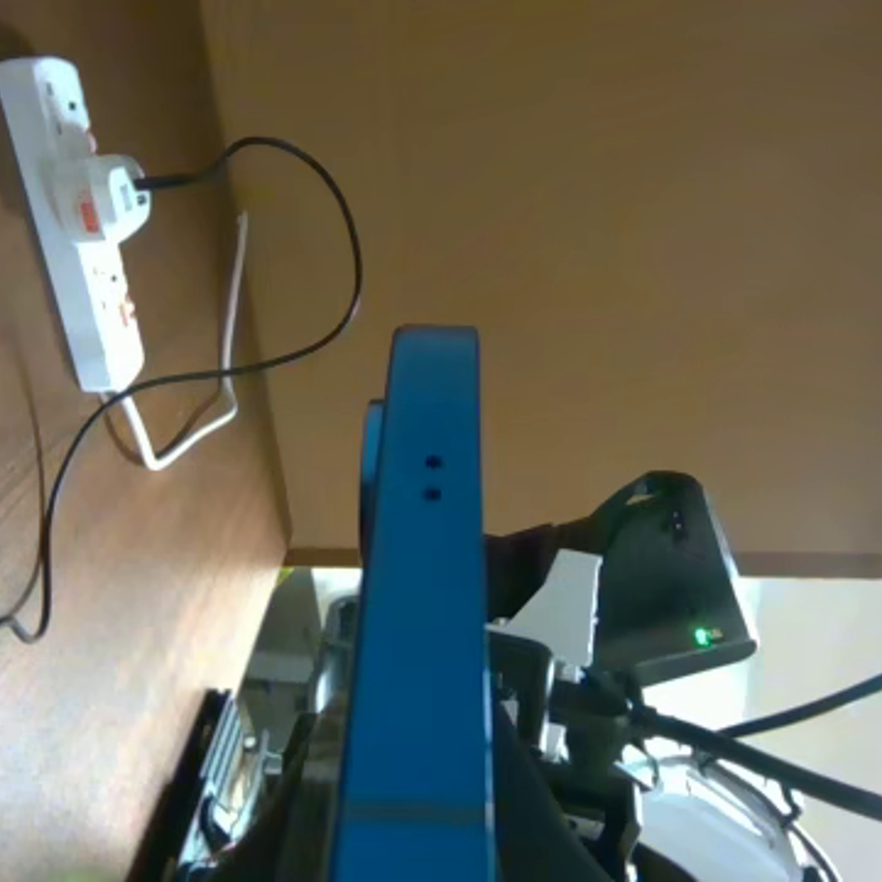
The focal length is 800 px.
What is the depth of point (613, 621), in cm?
27.2
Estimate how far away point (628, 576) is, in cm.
27.2
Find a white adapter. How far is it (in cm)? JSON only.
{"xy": [91, 207], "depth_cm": 46.7}
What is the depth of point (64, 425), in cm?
51.4
